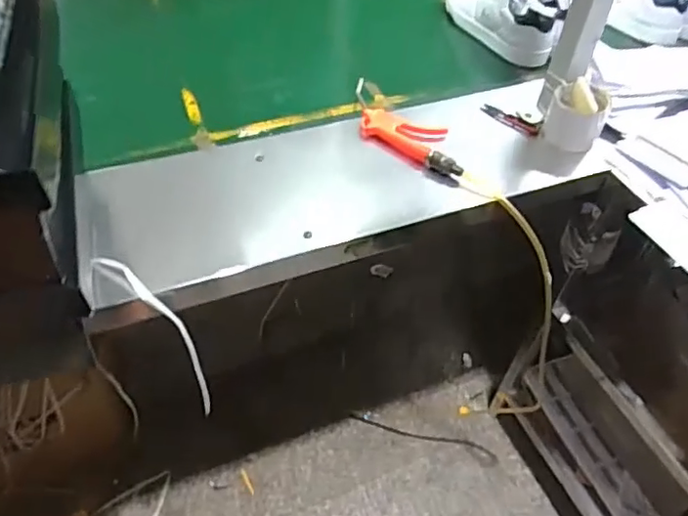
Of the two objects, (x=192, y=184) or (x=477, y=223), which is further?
(x=477, y=223)

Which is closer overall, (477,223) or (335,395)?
(335,395)

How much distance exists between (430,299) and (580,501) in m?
0.60

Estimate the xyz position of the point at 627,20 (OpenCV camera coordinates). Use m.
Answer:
(0.549, -0.460, 1.130)

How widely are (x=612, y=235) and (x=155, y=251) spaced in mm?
701

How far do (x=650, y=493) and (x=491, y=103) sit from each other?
78.7cm

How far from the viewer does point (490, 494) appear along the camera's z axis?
123.5 centimetres

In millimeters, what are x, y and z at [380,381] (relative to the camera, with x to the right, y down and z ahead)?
(90, 302, 1429)

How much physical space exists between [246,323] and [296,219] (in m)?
0.62

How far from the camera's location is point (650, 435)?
0.91 m

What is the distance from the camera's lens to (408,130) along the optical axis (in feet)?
2.88

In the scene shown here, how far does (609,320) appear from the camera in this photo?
98.1 cm

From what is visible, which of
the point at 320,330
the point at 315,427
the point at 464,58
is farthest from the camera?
the point at 320,330

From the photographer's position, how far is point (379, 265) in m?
1.63

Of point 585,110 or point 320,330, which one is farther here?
point 320,330

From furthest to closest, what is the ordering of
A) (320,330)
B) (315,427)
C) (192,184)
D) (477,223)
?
(477,223) > (320,330) > (315,427) > (192,184)

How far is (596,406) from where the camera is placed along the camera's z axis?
3.924 feet

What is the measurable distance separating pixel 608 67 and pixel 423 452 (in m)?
0.85

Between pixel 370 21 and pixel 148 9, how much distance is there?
1.487 ft

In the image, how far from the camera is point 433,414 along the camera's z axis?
1.36 metres

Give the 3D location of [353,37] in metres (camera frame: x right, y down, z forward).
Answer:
(0.020, -0.465, 1.233)

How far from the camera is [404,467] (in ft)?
4.16

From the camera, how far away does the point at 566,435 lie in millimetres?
1213
